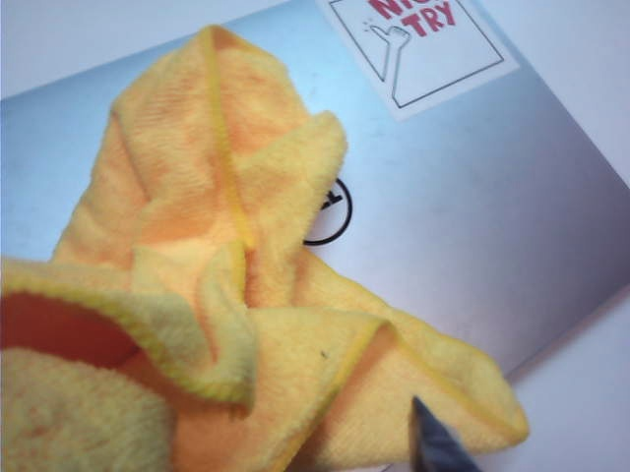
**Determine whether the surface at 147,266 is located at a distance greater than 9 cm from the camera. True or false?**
true

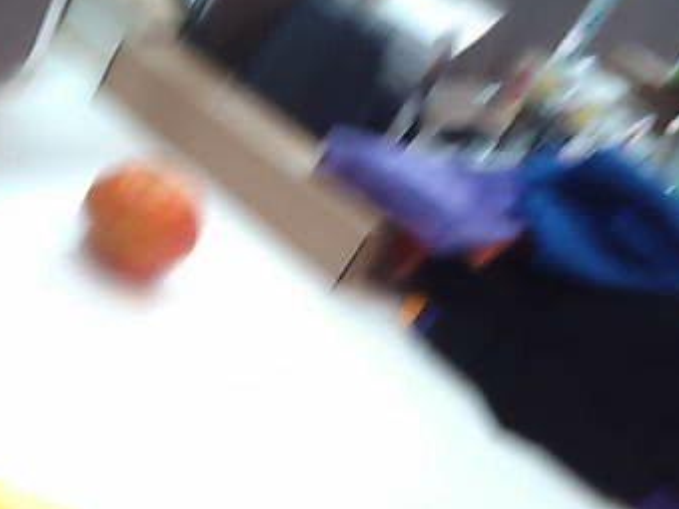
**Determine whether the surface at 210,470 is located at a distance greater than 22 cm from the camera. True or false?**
true

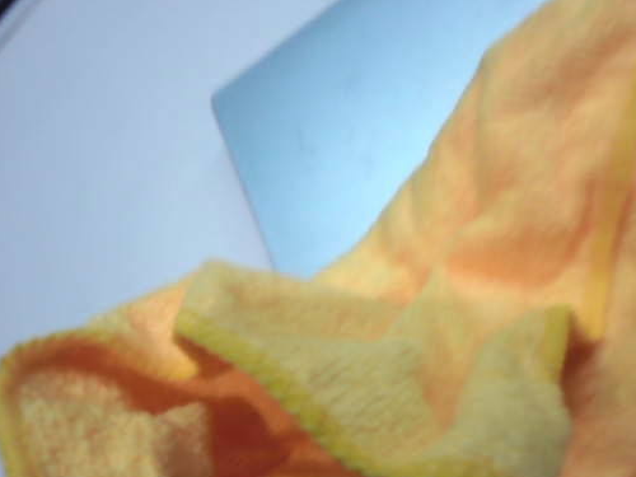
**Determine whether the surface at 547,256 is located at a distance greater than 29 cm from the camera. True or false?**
false

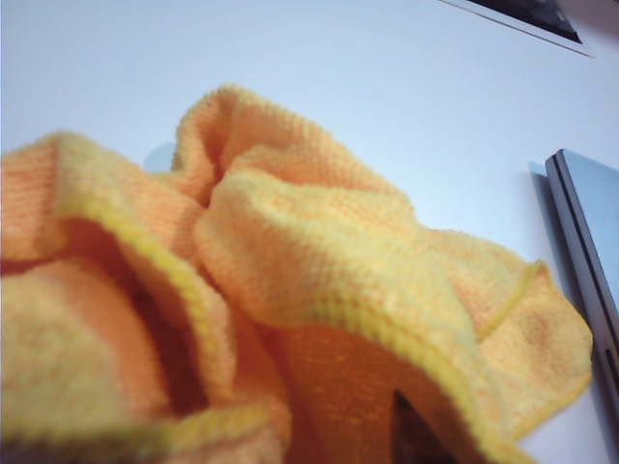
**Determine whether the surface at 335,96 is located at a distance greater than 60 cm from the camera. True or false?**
false

